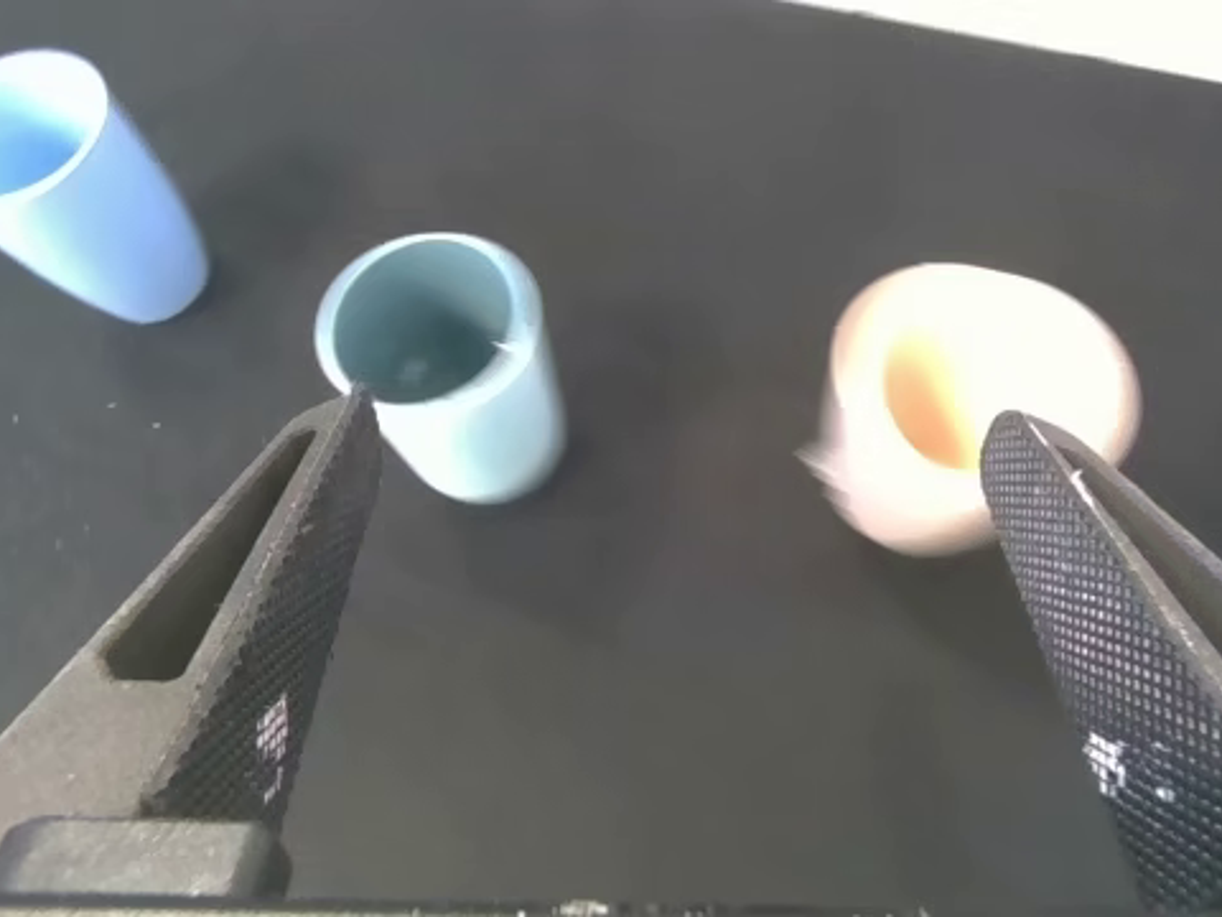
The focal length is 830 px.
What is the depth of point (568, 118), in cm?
43.6
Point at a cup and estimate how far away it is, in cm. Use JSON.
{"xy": [26, 110], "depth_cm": 34.6}
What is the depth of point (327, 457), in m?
0.11
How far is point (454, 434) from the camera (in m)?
0.29
